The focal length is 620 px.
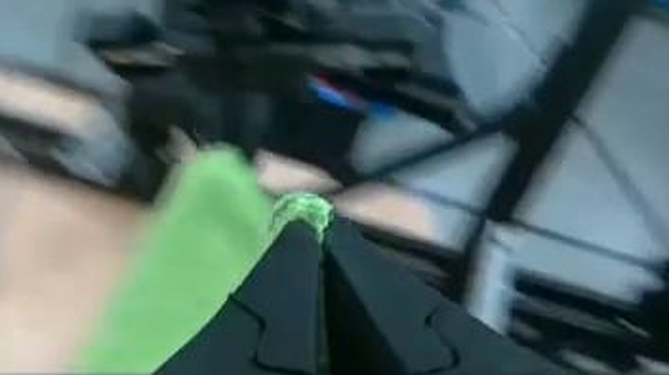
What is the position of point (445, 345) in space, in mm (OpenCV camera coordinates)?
(11, 16, 66)

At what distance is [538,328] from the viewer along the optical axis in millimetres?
698

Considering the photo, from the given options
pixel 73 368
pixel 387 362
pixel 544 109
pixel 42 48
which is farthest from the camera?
pixel 42 48

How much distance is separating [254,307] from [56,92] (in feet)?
2.482

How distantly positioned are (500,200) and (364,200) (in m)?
0.192

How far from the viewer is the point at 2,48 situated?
96.78 inches

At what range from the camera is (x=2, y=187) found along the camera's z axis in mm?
578

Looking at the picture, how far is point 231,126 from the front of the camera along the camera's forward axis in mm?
298

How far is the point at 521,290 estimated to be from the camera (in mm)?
715

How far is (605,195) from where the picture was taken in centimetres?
303.8

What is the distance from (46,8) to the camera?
2906mm

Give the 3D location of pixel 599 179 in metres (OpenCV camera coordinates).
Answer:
(1.265, -0.043, 3.143)

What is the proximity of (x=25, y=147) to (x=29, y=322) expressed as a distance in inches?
9.25

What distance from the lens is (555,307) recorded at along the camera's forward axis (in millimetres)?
710

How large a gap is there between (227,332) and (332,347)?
3.1 cm

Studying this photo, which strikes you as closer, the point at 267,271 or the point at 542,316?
the point at 267,271

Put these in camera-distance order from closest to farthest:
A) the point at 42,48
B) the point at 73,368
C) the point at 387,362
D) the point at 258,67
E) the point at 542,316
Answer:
the point at 387,362
the point at 258,67
the point at 73,368
the point at 542,316
the point at 42,48

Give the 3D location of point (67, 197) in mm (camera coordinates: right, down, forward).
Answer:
(-272, 10, 603)

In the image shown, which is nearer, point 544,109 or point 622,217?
point 544,109

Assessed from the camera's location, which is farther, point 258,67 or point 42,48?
point 42,48

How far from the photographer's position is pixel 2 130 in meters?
0.637

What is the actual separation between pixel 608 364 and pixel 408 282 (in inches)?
28.06

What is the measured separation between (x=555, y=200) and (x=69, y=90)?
2.455m
